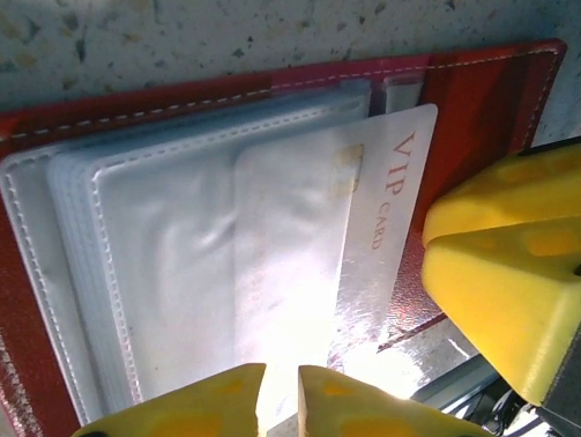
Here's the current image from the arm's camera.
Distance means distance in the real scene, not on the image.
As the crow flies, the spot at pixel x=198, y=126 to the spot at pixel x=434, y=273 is 2.8 inches.
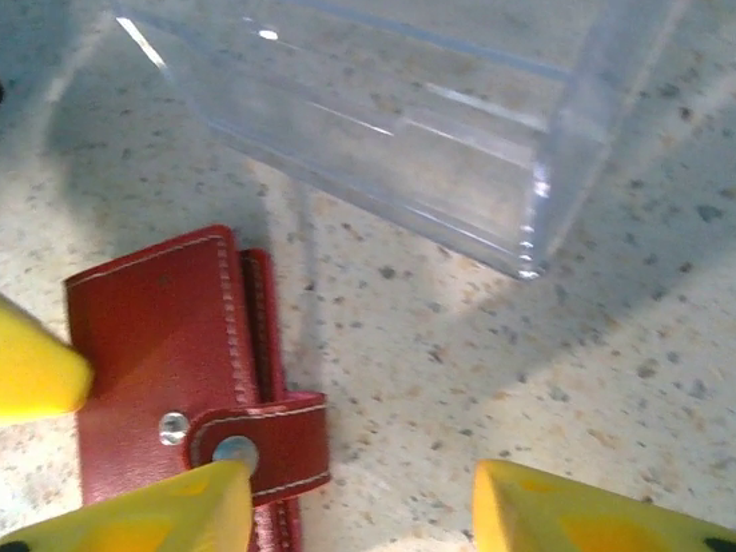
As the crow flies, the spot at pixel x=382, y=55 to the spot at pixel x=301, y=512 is 4.9 inches.
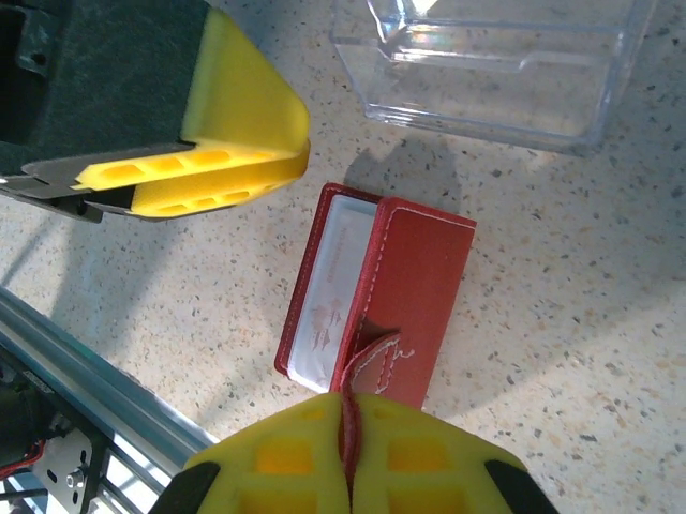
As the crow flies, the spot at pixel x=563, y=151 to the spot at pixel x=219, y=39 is 5.2 inches.
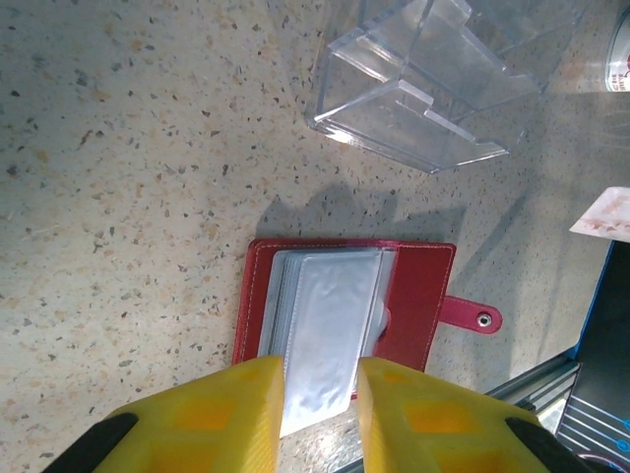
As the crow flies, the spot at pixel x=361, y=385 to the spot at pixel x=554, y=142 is 13.9 inches.
